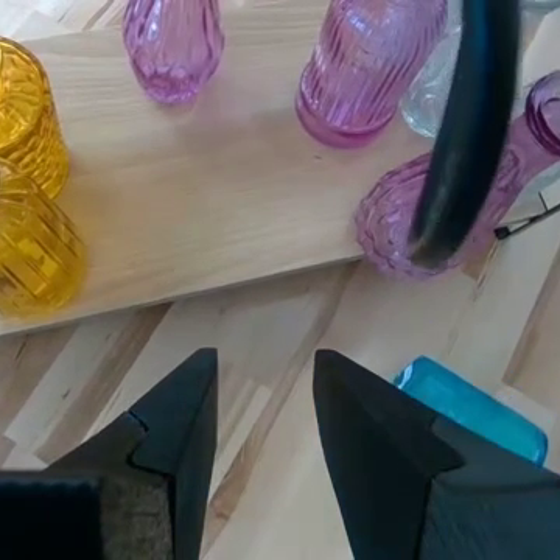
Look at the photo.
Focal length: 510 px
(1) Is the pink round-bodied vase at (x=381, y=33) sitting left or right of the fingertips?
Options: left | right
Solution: right
